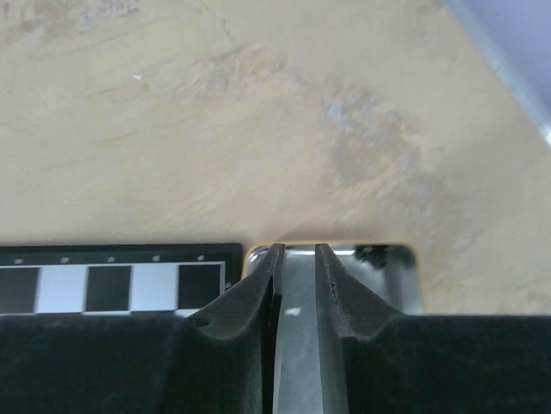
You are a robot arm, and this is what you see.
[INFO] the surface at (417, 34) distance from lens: 338 mm
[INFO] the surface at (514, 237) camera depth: 292 mm
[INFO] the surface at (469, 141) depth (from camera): 312 mm
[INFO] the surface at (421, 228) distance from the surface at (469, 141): 91 mm
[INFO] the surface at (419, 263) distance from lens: 288 mm
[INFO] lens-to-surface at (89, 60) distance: 330 mm
